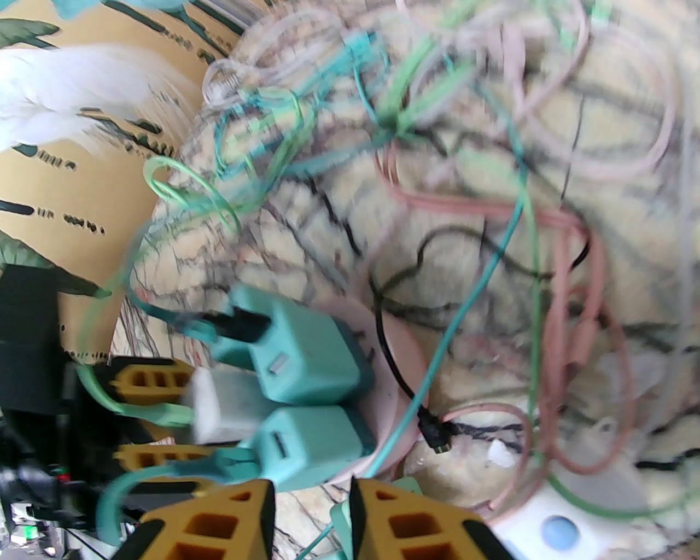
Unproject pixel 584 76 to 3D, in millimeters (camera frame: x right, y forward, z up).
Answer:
(160, 140, 123)

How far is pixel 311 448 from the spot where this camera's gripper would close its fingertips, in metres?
0.034

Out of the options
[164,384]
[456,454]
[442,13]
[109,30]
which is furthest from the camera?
[109,30]

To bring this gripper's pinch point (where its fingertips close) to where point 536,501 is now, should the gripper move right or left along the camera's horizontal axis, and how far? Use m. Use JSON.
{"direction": "right", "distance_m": 0.085}

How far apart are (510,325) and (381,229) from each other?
10.0 cm

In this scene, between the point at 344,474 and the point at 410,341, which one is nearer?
the point at 344,474

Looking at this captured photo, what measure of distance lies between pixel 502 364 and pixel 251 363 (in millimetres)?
124

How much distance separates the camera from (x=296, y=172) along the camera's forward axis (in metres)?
0.296

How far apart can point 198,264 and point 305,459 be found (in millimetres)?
290

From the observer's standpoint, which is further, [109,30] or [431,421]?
[109,30]

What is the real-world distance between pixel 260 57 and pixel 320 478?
0.488 metres

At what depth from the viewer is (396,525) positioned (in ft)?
0.205

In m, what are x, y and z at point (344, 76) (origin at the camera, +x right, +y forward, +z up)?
(0.026, 0.287, 0.184)

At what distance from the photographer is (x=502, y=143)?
17.7 cm

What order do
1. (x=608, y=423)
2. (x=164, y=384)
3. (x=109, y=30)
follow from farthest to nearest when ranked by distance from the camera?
1. (x=109, y=30)
2. (x=164, y=384)
3. (x=608, y=423)

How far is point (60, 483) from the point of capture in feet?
0.374

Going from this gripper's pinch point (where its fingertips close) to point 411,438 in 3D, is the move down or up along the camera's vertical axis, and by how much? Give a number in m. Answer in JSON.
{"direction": "down", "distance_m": 0.025}

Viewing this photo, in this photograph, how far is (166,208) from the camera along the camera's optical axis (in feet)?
1.597

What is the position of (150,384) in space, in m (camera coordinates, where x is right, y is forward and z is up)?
(-0.086, 0.173, -0.053)

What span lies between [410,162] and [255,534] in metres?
0.215

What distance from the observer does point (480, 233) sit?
177 mm

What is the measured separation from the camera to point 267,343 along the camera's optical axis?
5.83 inches

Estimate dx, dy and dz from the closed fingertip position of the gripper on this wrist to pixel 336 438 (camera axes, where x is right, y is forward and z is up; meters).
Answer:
(0.006, 0.044, -0.011)

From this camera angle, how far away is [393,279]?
0.208m

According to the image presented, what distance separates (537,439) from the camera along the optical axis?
0.130 meters
